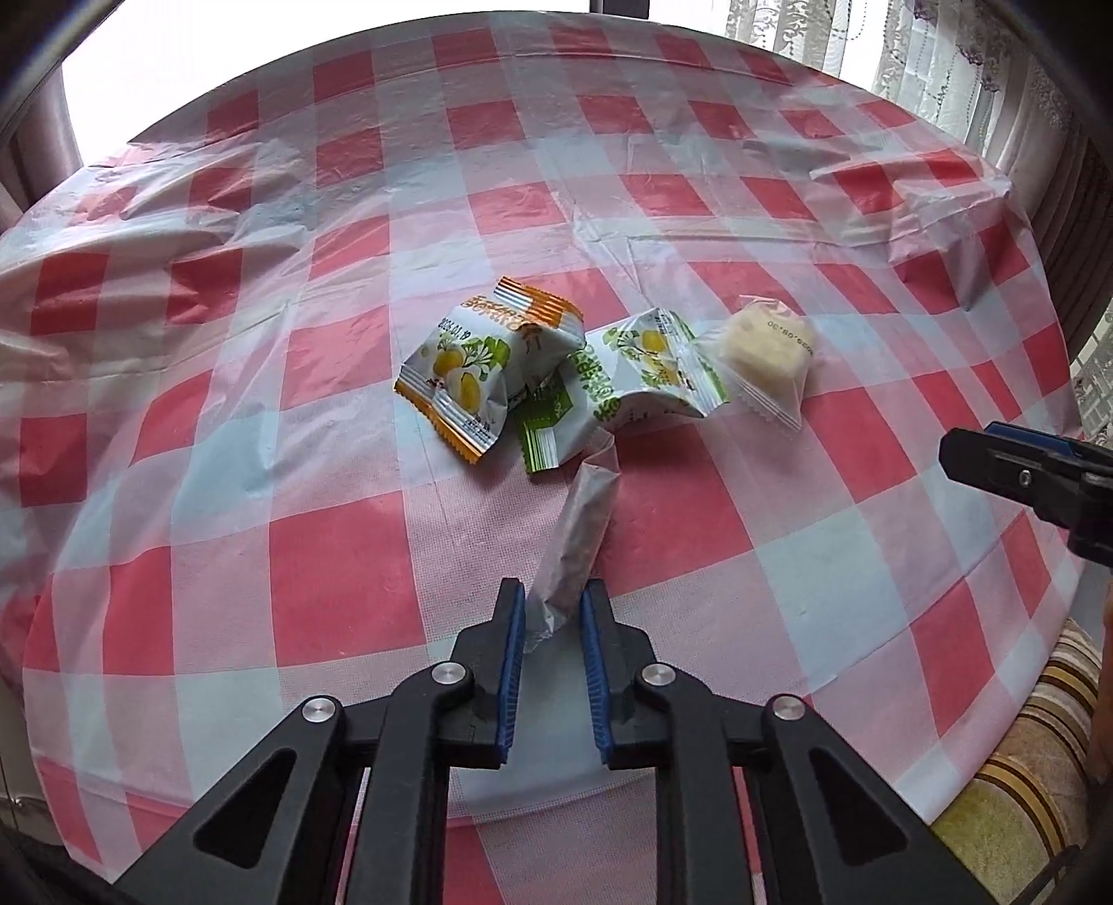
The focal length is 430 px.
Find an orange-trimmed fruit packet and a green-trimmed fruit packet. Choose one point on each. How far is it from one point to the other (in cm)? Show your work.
Orange-trimmed fruit packet: pixel (487, 366), depth ~ 13.9 cm
Green-trimmed fruit packet: pixel (627, 383), depth ~ 13.9 cm
Offset across the image ~ 4.7 cm
Depth offset = 13.9 - 13.9 = 0.0 cm
Total distance = sqrt(offset across the image**2 + depth offset**2) = sqrt(4.7**2 + 0.0**2) = 4.7 cm
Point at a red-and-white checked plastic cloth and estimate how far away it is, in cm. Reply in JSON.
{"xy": [334, 557], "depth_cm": 13.3}
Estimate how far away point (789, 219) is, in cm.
25.4
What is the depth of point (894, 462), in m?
0.154
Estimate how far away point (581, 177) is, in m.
0.252
